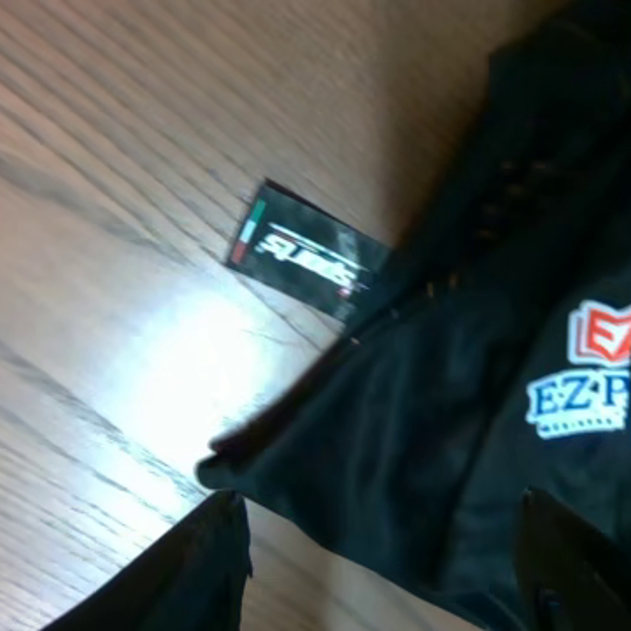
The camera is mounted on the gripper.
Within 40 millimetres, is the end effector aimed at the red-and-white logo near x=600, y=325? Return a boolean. false
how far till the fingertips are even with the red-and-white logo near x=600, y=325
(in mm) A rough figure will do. approx. 106 millimetres
